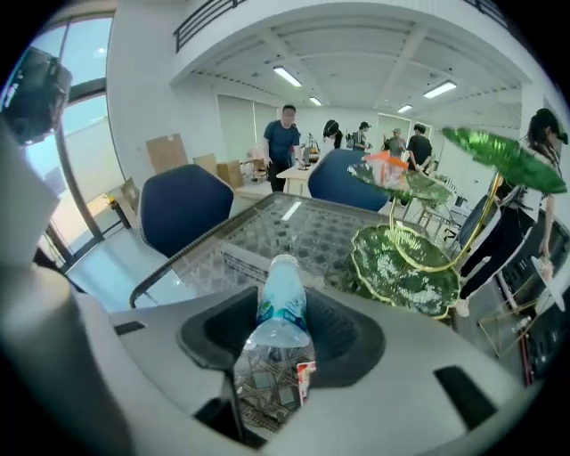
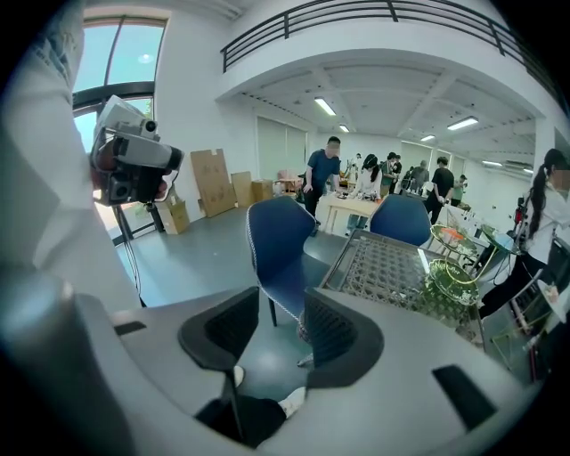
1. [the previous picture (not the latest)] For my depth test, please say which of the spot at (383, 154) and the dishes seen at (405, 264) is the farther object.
dishes seen at (405, 264)
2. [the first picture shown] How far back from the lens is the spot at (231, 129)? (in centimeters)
330.9
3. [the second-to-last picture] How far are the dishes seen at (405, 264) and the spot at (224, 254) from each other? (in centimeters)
40.9
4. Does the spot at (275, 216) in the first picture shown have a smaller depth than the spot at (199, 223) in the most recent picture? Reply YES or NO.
YES
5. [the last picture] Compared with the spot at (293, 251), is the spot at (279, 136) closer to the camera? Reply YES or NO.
NO
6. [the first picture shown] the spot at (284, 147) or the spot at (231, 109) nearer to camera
spot at (284, 147)
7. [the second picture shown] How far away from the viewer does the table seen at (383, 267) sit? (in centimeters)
45.6
